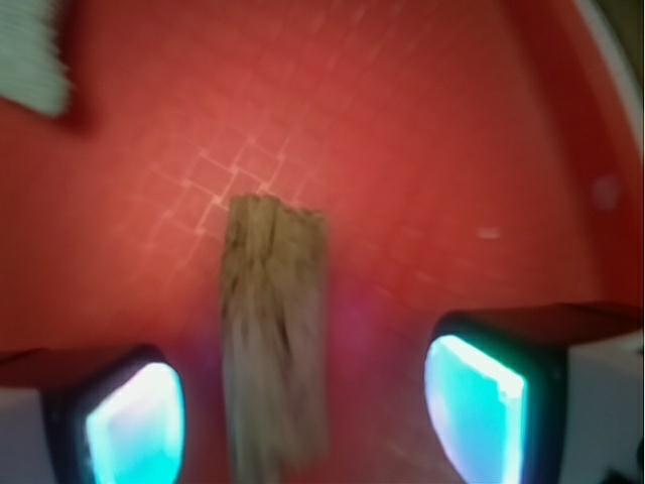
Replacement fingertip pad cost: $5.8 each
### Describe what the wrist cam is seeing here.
A brown, fibrous piece that looks like wood lies on a red surface with a faint grid-like texture. Two dark gripper fingertips with bright cyan glowing faces come in at the lower left and lower right. Part of a whitish object shows in the top left corner, and the picture is fairly blurry.

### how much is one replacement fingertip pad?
$5.8 each

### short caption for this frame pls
Gripper over a fibrous brown strip on red

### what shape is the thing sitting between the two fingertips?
It's a narrow, roughly rectangular strip with a ragged top edge.

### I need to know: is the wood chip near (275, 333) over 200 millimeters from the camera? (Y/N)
N

